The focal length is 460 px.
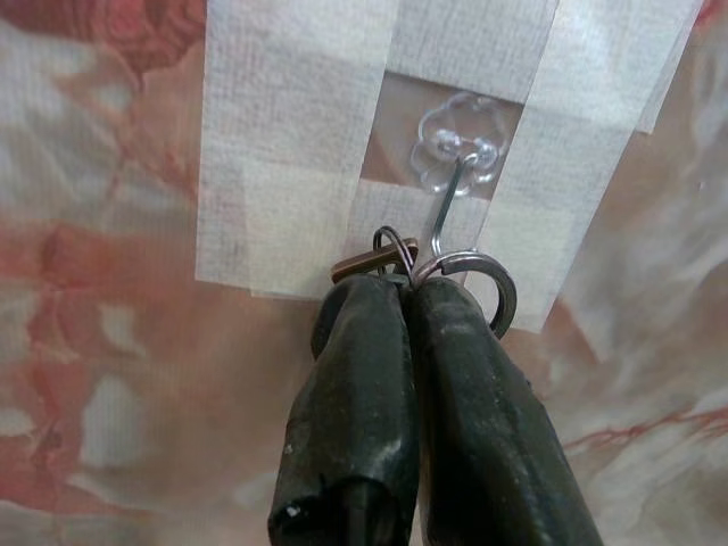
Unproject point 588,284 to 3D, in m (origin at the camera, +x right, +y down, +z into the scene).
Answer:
(0.071, 0.006, 0.140)

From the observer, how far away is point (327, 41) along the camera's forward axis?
94mm

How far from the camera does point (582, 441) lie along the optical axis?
0.188 meters

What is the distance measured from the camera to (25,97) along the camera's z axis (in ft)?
0.300

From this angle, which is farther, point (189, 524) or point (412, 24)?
point (189, 524)

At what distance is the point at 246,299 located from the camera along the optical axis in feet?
0.400

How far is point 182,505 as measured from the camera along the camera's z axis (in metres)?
0.157

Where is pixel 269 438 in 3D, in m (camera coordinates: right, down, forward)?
(-0.030, 0.056, 0.149)

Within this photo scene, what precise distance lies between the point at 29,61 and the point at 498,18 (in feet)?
0.313

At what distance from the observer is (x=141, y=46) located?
9.0cm

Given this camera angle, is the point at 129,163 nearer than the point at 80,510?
Yes

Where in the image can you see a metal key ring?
[484,279]

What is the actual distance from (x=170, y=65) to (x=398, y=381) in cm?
7.8

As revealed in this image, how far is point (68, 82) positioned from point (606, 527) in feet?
0.972

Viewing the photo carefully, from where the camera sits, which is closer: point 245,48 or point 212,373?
point 245,48

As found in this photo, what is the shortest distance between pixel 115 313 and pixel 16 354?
0.028 meters

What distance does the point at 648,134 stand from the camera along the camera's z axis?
11.5cm

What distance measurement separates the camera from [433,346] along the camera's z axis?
7.2 centimetres
